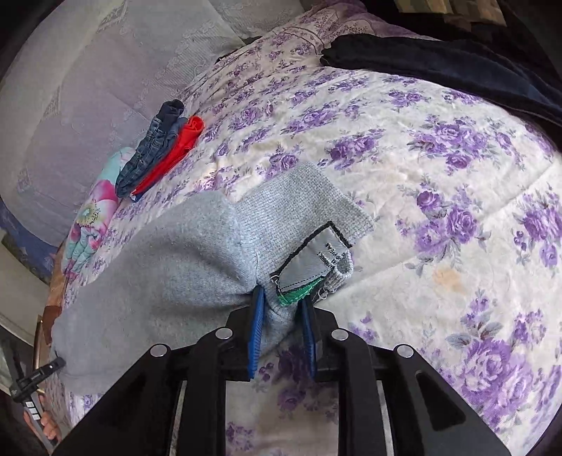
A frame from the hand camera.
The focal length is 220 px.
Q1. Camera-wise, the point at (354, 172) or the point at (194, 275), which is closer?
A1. the point at (194, 275)

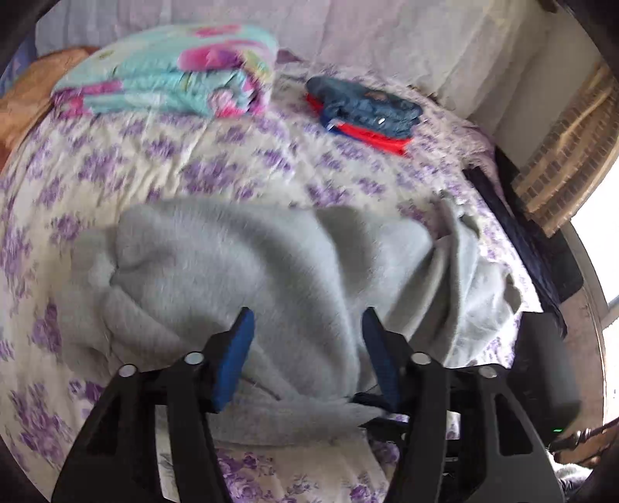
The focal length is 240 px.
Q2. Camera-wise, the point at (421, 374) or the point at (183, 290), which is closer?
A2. the point at (421, 374)

